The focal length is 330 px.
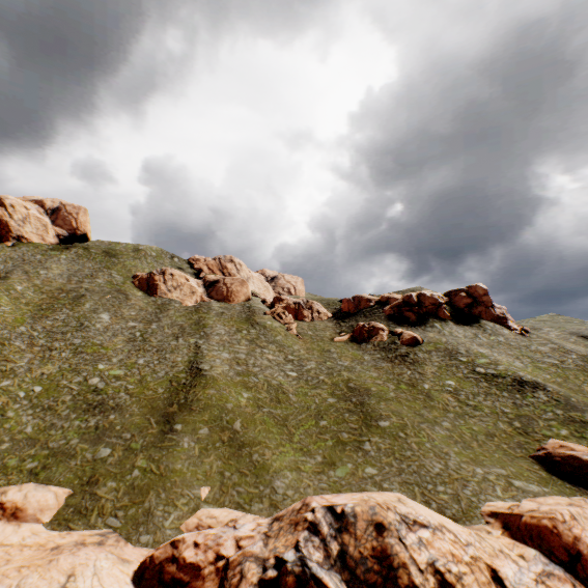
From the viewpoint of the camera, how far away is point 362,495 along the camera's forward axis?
19.7 m

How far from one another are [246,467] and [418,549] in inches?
626

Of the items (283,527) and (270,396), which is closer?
(283,527)

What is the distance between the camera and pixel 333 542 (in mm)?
16117

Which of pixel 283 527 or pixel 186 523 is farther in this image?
pixel 186 523

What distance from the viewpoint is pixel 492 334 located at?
58964 millimetres

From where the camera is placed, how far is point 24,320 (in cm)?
4654

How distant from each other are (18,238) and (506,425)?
95.7 m

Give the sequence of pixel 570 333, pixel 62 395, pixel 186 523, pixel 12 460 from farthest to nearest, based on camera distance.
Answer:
pixel 570 333 → pixel 62 395 → pixel 12 460 → pixel 186 523

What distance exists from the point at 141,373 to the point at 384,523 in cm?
3452

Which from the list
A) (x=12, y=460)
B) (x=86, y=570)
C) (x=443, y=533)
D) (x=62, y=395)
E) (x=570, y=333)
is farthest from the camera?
(x=570, y=333)

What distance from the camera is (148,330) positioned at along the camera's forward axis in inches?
2063

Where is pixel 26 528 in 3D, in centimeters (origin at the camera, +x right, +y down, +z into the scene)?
(-1782, 1565, 2068)

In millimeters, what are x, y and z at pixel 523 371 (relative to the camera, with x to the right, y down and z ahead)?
(30610, 10599, 45575)

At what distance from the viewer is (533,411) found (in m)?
37.8

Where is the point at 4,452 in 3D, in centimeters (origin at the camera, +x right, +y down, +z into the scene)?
(-2536, 1397, 2739)

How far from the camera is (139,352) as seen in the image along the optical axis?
46.1 metres

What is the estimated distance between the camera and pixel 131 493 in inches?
948

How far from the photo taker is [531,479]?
28133mm

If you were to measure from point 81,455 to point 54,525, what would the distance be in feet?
22.7

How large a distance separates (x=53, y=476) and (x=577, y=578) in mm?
35966

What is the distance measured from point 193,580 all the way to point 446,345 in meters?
47.4

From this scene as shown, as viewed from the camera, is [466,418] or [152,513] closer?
[152,513]
